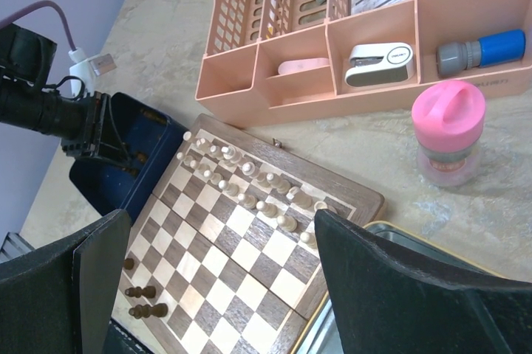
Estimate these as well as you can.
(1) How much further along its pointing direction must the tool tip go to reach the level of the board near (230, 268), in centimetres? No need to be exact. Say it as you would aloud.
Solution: Seven centimetres.
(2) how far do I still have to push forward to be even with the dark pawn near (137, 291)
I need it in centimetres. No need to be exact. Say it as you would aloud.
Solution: Six centimetres.
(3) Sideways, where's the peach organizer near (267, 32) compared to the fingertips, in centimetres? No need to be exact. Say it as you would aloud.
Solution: Right six centimetres.
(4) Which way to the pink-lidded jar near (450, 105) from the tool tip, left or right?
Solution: Right.
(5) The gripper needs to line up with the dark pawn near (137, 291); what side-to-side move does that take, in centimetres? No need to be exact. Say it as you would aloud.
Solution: Left eleven centimetres.
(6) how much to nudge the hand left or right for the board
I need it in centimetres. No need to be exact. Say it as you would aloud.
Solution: Right one centimetre.
